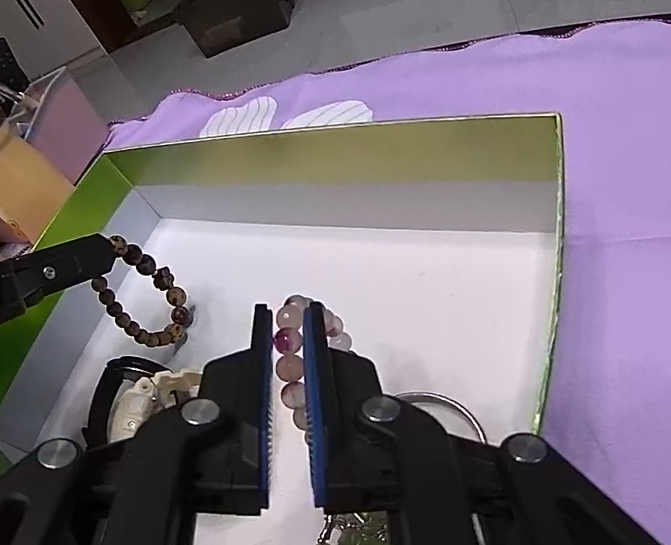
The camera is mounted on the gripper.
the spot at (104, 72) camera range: 2.094 metres.
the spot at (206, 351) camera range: 0.250 metres.
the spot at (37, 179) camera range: 0.325 metres.
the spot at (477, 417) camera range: 0.180 metres.
